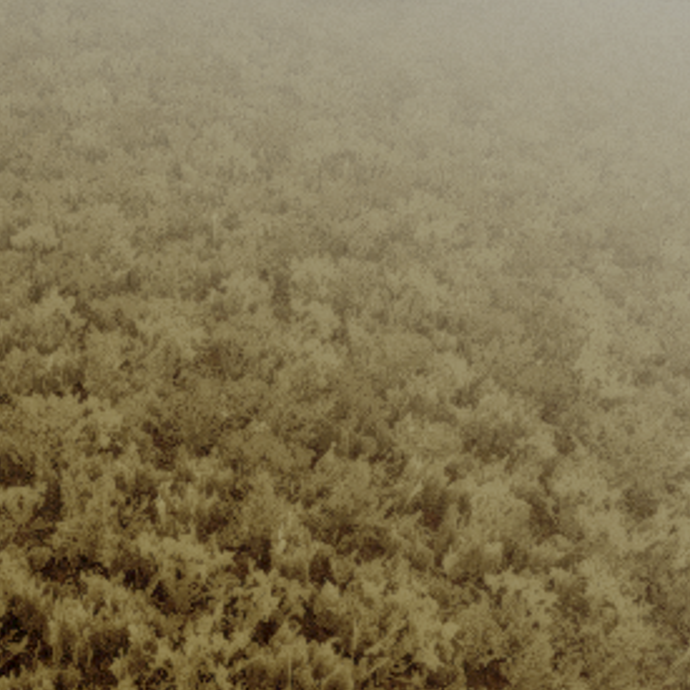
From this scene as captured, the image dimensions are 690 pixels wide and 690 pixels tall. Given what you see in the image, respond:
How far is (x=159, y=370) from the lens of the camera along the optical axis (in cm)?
690

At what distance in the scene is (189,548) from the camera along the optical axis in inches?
189

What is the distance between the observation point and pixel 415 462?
21.1 feet

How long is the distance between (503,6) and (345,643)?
23.0m

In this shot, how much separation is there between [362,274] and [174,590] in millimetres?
4827

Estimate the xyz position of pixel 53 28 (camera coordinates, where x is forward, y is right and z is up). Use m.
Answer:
(14.37, -5.55, 6.05)

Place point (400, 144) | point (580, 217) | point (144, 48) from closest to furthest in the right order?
1. point (580, 217)
2. point (400, 144)
3. point (144, 48)

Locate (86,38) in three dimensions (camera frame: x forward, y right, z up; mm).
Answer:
(15064, -5127, 6082)

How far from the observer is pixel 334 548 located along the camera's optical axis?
236 inches

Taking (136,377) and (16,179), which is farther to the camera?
(16,179)

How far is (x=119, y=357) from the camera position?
6418mm

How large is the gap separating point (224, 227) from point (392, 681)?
6164 millimetres

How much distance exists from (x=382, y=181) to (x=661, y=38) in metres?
18.5

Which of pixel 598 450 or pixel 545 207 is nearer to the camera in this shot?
pixel 598 450

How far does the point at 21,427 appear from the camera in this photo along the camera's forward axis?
5700 mm

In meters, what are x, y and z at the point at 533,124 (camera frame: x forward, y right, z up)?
(13.71, 2.85, 3.56)

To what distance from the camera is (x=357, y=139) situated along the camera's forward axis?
40.8 ft

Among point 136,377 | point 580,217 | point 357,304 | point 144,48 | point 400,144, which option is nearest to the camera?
point 136,377

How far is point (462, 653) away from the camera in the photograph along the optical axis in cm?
514

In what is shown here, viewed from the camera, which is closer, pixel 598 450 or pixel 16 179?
pixel 598 450

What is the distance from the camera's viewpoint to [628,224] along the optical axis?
1115cm

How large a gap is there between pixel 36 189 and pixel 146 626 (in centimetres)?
588

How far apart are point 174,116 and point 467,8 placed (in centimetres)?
1435
